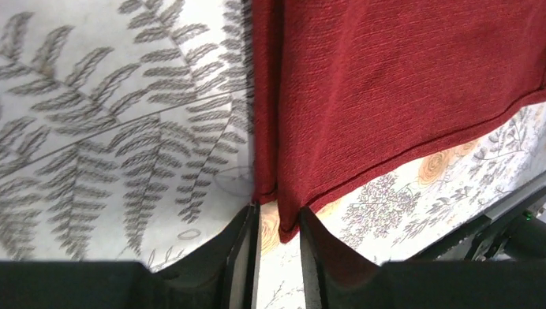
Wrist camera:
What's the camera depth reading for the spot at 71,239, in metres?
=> 0.110
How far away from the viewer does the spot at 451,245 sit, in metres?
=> 0.353
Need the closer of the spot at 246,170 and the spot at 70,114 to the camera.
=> spot at 70,114
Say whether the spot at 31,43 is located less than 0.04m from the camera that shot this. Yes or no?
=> no
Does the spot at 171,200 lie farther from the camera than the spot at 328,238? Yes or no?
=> yes
